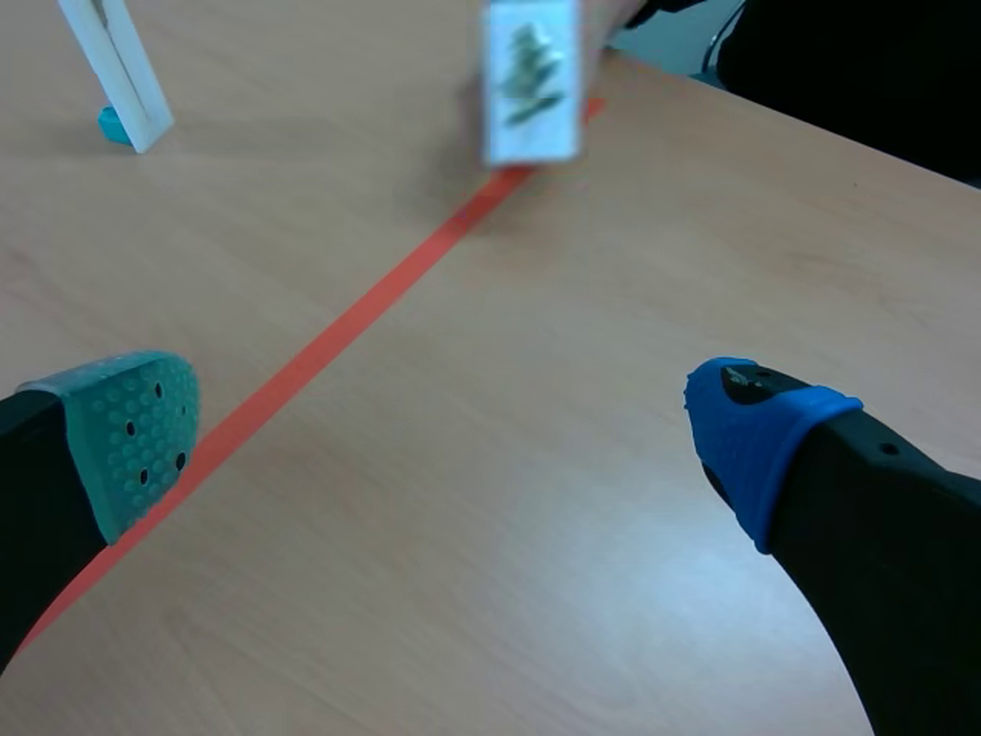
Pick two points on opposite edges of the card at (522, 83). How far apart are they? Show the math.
Physical size ≈ 6.3 cm
Edges: (483, 83), (584, 83)
Size in pixels = 584 - 483 = 101 px
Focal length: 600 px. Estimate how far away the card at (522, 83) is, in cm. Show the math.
Depth = focal length × physical size / size in pixels = 600 × 6.3 / 101 = 37.4 cm
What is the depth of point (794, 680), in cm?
28.8
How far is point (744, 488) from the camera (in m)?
0.10
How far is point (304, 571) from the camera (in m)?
0.30
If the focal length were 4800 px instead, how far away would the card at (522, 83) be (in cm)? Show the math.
Depth = focal length × physical size / size in pixels = 4800 × 6.3 / 101 = 299.4 cm
